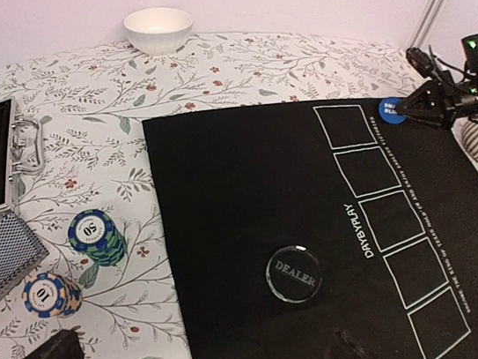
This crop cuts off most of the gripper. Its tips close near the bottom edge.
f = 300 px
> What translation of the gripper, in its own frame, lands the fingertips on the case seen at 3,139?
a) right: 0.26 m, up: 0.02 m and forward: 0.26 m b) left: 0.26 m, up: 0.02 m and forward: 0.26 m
b
